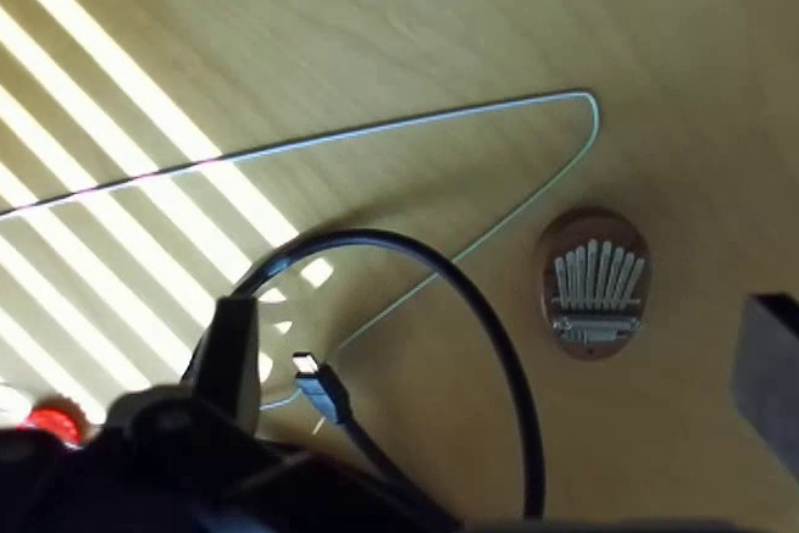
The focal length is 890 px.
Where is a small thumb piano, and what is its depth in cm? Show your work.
Position in the image: (593, 286)
Endpoints: (592, 208), (599, 359)
Size in the image = sqrt((599 - 592)^2 + (359 - 208)^2) = 151 px
Actual size ≈ 7.1 cm
Distance = focal length * actual size / size in the image = 890 * 7.1 / 151 = 41.8 cm
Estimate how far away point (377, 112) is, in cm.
41.3
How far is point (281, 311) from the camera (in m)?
0.43
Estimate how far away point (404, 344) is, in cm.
43.6
